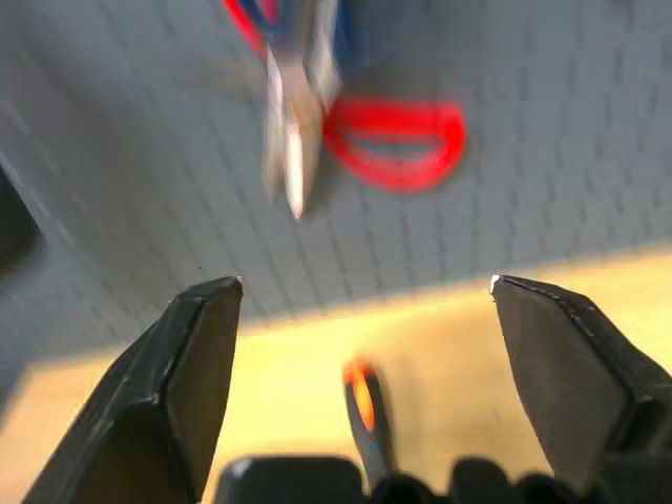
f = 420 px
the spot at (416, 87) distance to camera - 22 cm
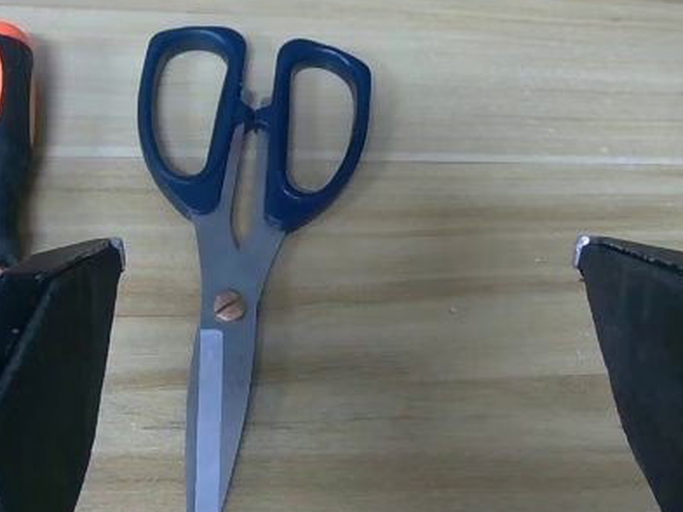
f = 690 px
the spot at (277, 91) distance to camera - 24 cm
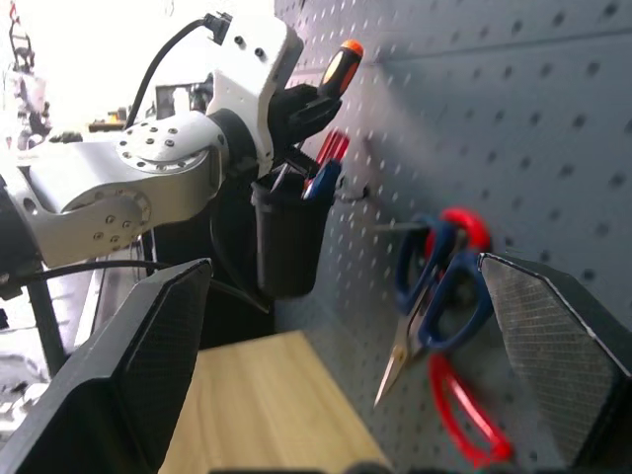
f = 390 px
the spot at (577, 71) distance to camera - 19 cm
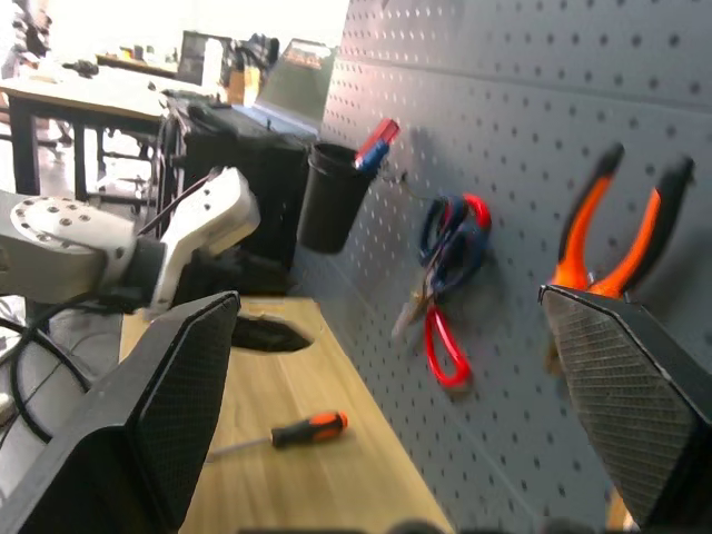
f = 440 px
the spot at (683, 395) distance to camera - 6 cm
